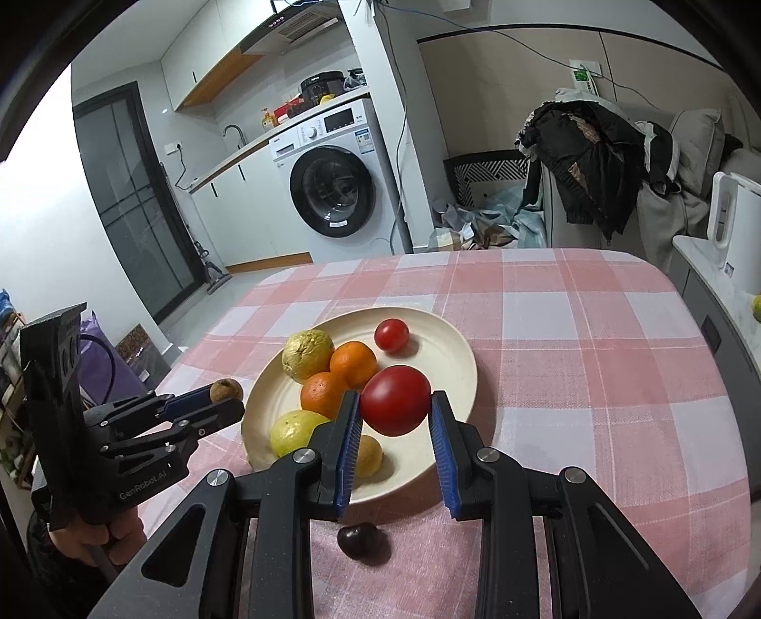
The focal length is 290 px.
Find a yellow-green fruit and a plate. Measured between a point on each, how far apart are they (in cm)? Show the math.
Yellow-green fruit: pixel (307, 351), depth ~ 23.6 cm
Plate: pixel (440, 351), depth ~ 24.1 cm
Offset in the image plane ~ 11.0 cm
Depth offset = 24.1 - 23.6 = 0.5 cm
Total distance = sqrt(offset in the image plane**2 + depth offset**2) = sqrt(11.0**2 + 0.5**2) = 11.0 cm
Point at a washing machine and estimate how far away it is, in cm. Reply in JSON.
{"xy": [331, 160], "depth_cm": 111.4}
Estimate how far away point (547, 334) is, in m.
0.232
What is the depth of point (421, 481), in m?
0.166
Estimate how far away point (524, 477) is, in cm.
6.4
